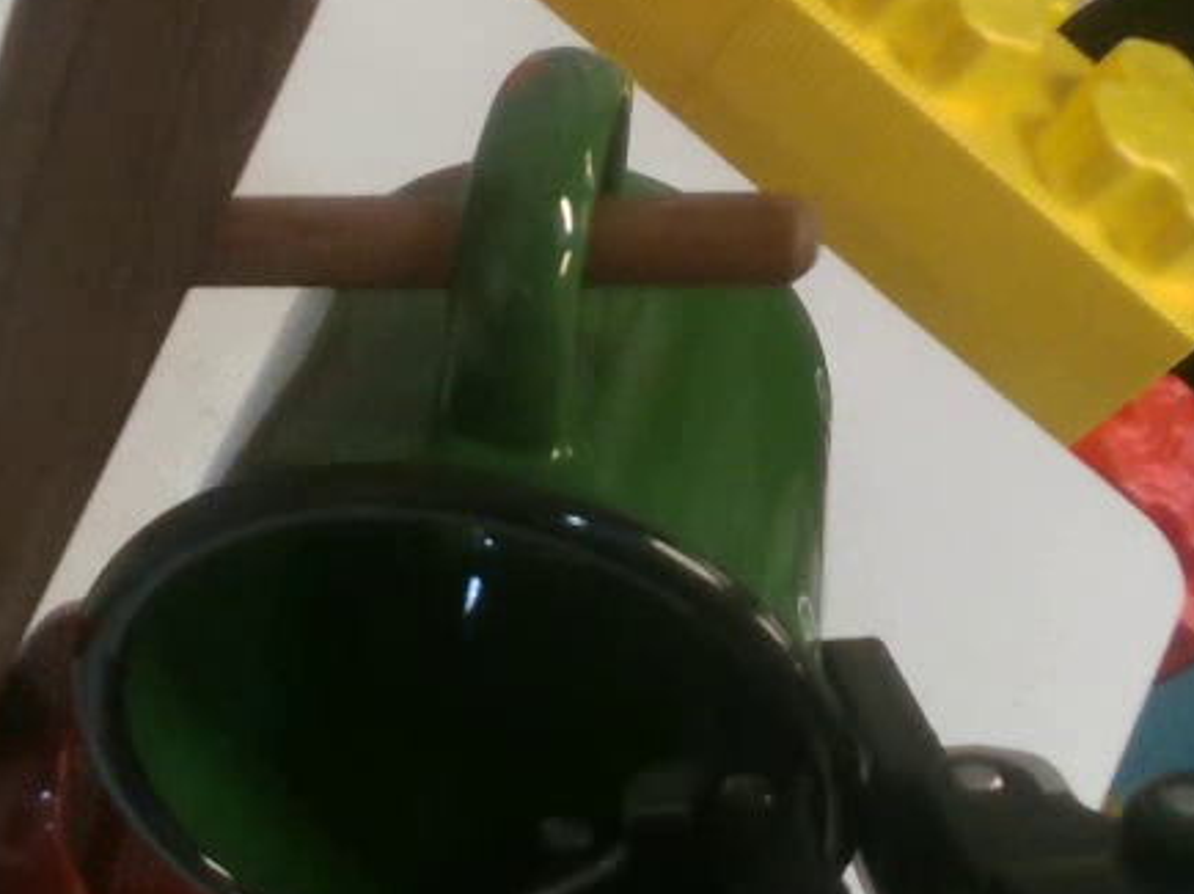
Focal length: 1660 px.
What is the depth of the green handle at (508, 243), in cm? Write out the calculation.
True span ≈ 1.2 cm
Opposite edges: (457, 234), (584, 258)
Span in pixels = √((584 - 457)² + (258 - 234)²) = 129 px
Distance from the camera = focal length · true span / span in pixels = 1660 · 1.2 / 129 = 15.4 cm
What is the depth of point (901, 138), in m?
0.867
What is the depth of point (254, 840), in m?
0.198
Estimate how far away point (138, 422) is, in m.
0.450
